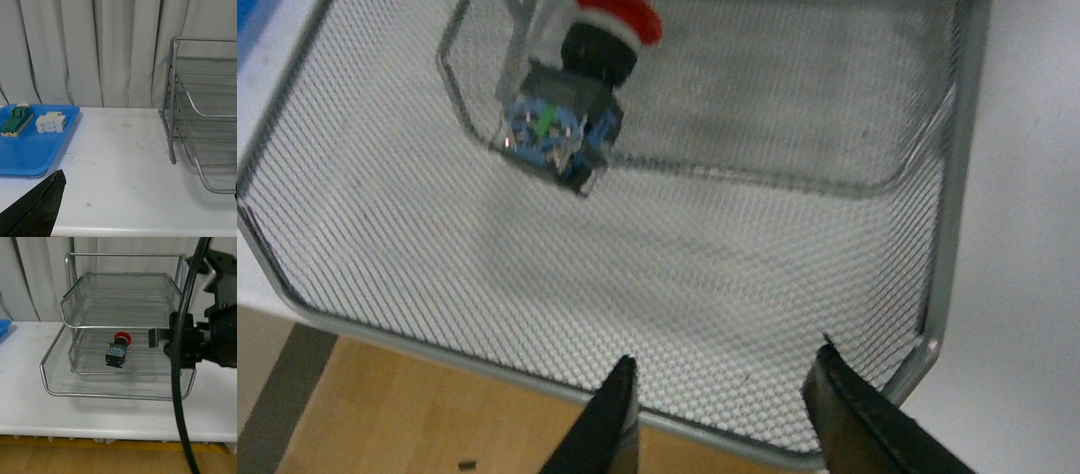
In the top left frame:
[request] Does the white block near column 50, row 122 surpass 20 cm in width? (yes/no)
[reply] No
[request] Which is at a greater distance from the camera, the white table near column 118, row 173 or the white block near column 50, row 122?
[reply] The white block
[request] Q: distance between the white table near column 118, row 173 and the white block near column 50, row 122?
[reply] 26.1 cm
